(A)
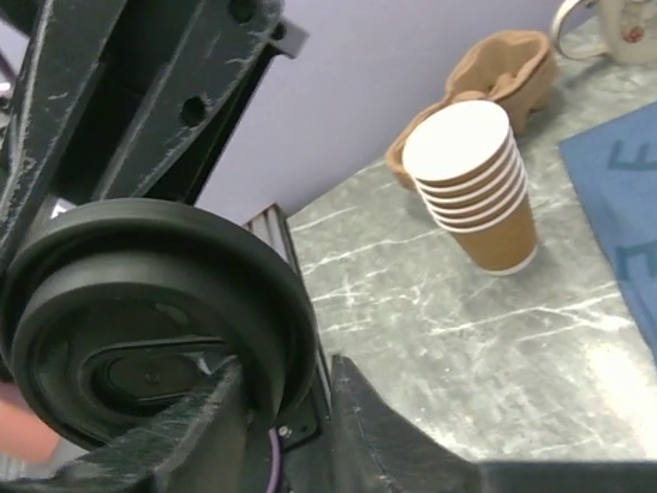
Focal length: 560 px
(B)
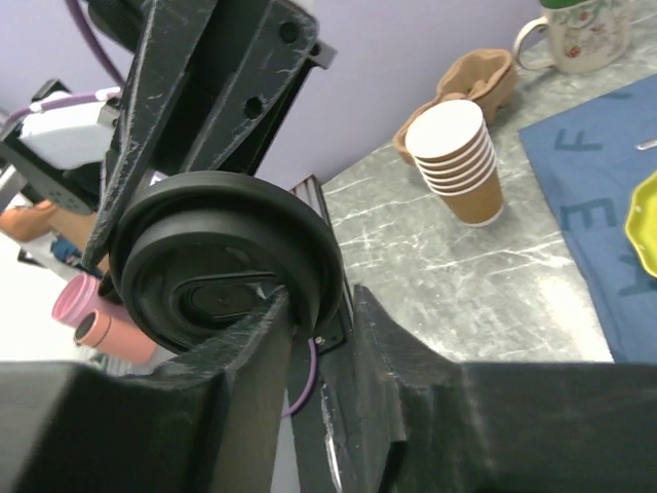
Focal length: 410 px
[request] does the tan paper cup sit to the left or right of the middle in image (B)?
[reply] Right.
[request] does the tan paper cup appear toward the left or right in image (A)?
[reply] Right.
